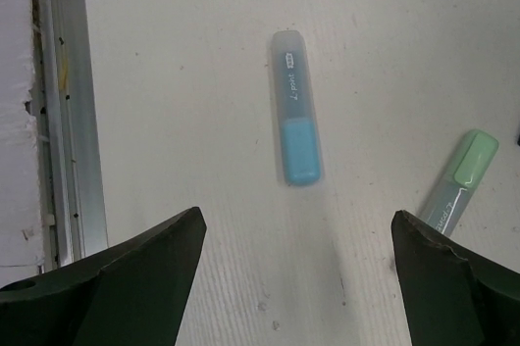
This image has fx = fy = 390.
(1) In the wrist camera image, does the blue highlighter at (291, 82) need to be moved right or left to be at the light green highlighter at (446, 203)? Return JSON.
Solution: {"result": "right"}
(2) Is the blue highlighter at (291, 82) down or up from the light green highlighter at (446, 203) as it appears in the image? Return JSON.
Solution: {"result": "up"}
